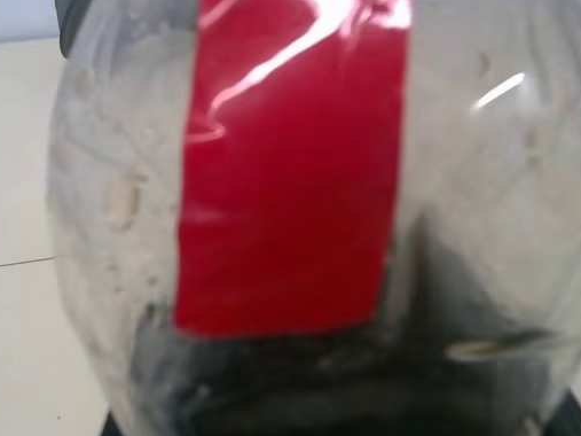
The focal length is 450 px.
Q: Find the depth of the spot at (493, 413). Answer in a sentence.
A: I'd estimate 2 in.
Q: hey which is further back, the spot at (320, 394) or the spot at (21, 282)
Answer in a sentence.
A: The spot at (21, 282) is more distant.
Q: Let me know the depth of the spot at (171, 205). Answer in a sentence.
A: It's roughly 7 in from the lens.
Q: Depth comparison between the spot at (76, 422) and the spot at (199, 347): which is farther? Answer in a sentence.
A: I think the spot at (76, 422).
